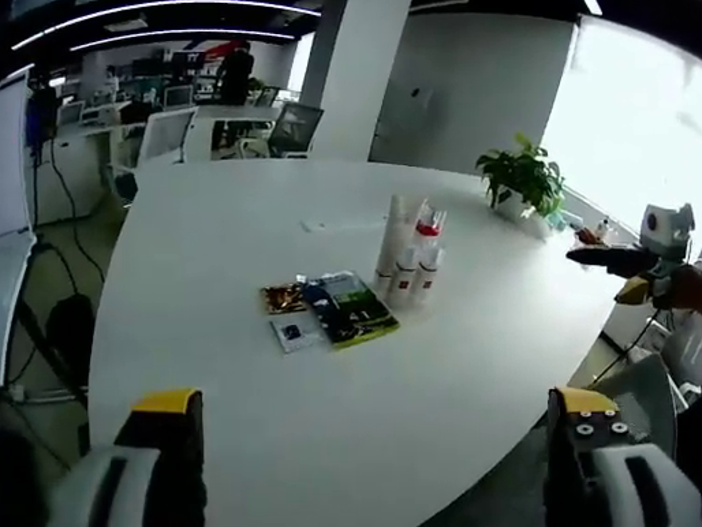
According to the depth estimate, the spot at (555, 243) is three feet from the camera.
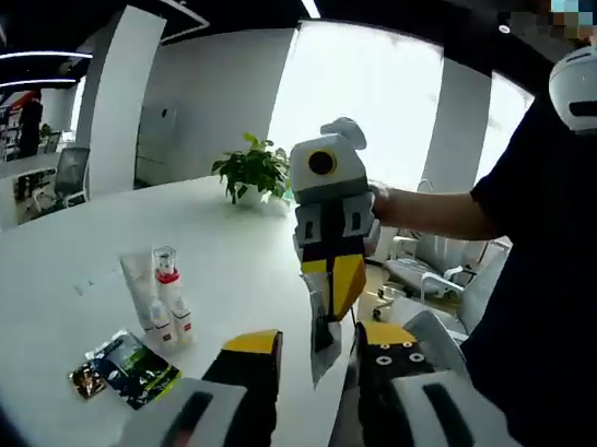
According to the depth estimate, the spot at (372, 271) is eight feet from the camera.
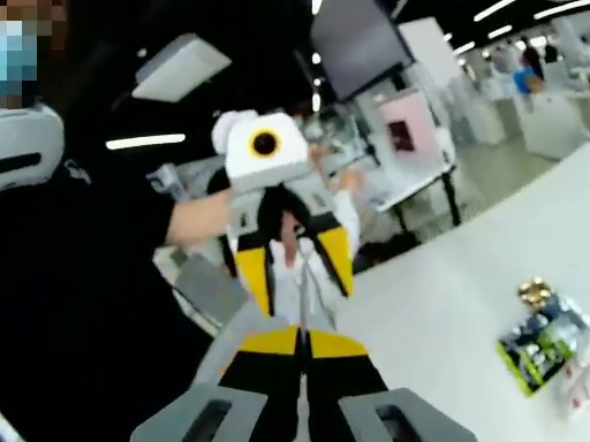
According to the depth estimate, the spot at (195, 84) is eight feet from the camera.
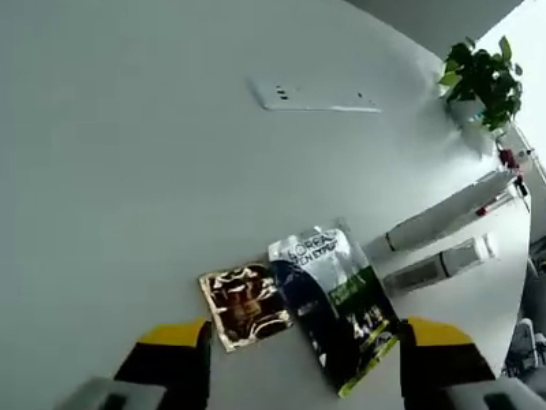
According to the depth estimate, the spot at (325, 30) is two feet from the camera.
